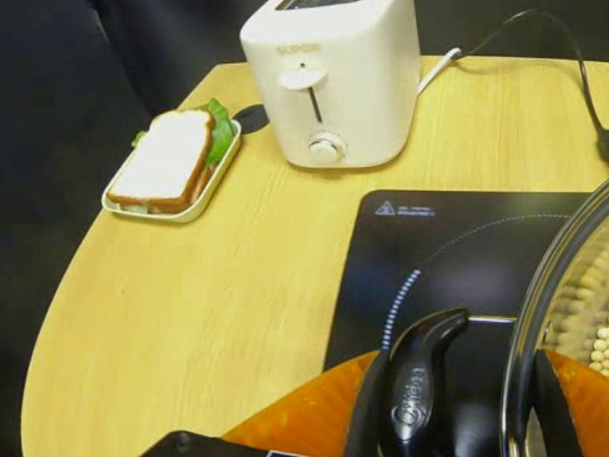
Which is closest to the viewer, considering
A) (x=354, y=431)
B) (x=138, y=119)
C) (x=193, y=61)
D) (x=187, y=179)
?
(x=354, y=431)

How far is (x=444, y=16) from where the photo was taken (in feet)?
1.624

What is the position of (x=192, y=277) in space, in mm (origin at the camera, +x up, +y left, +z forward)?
(-50, 103, 372)

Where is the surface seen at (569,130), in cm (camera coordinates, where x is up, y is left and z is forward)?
(11.4, -26.9, 36.2)

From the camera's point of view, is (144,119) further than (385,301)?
Yes

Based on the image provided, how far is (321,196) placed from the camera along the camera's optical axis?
0.396 meters

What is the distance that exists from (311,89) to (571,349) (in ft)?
0.913

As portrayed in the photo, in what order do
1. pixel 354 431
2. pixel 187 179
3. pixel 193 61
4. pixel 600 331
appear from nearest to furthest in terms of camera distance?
pixel 354 431
pixel 600 331
pixel 187 179
pixel 193 61

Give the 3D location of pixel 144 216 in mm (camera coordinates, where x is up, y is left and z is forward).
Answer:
(8, 165, 410)

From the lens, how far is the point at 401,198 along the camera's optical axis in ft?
0.998

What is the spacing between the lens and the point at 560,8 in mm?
422

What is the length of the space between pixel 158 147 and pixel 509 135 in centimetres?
37.3

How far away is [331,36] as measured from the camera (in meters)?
0.283

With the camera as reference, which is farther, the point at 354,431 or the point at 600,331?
the point at 600,331

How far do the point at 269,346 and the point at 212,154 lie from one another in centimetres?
23.2

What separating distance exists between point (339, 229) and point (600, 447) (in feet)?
1.000

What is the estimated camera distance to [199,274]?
14.64 inches

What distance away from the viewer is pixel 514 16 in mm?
445

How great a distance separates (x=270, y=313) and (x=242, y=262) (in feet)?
0.203

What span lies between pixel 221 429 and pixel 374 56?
335mm

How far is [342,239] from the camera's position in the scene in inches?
14.05

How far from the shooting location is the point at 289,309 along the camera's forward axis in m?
0.326

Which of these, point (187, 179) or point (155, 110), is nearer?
point (187, 179)
